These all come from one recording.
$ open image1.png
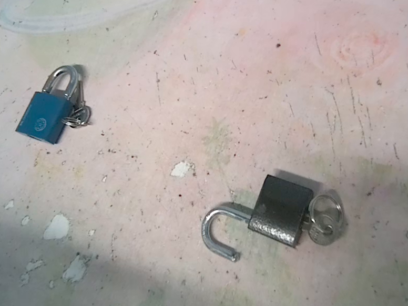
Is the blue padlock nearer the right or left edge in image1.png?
Left
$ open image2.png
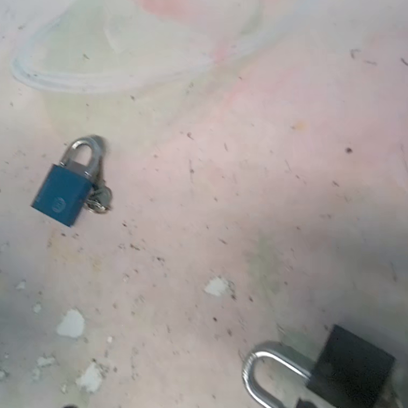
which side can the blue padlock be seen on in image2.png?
Left
